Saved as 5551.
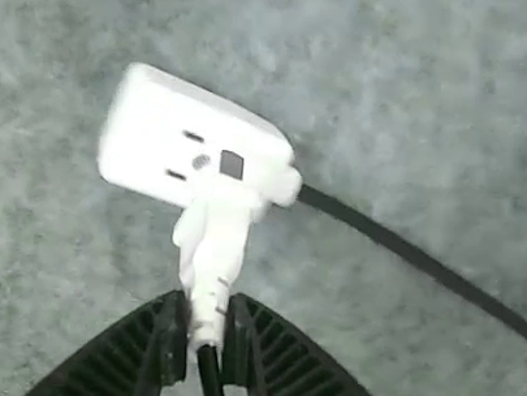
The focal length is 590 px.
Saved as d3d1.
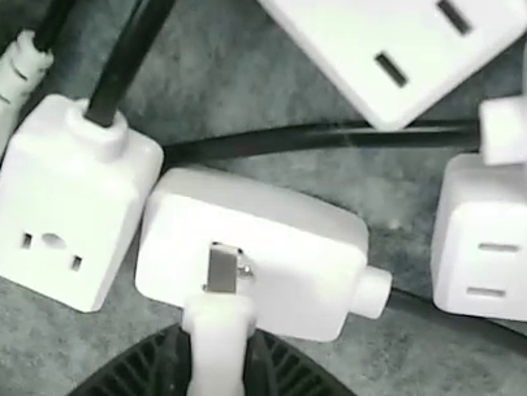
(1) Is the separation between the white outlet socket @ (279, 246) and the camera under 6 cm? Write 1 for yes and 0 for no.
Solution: 0
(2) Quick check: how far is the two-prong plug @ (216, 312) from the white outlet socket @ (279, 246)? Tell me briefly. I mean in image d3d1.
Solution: About 2.1 cm, straight-line.
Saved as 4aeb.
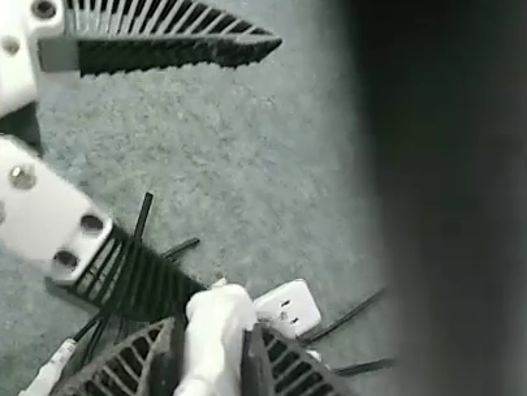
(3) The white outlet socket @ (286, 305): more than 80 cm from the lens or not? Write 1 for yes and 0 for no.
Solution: 0
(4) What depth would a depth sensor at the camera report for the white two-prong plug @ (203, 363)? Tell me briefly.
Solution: Approximately 11.6 cm.
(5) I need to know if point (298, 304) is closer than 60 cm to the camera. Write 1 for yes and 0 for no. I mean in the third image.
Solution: 1
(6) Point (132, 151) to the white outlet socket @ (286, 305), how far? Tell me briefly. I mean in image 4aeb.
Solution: Around 14.4 cm.
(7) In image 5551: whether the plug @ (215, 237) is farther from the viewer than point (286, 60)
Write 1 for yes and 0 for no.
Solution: 0
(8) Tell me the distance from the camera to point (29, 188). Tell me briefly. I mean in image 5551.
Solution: 19.1 cm, roughly.
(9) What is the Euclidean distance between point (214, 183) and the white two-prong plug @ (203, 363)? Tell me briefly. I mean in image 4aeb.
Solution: About 28.3 cm.
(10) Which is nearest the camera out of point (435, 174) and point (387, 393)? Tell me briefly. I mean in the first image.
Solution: Looks like point (435, 174).
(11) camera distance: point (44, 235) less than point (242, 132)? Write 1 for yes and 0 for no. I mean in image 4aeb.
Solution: 1
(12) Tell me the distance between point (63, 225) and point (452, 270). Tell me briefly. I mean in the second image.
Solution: Around 8.7 cm, point to point.
